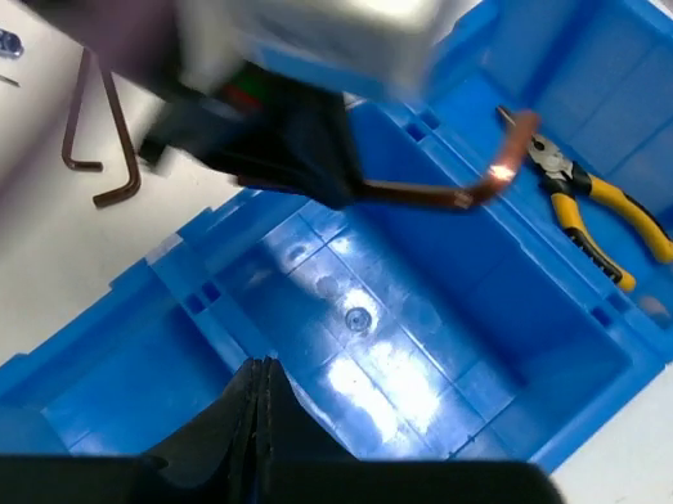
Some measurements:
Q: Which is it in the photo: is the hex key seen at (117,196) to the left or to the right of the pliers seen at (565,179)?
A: left
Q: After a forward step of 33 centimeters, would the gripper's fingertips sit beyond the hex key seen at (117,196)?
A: yes
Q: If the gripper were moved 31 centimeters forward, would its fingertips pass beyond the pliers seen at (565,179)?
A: yes
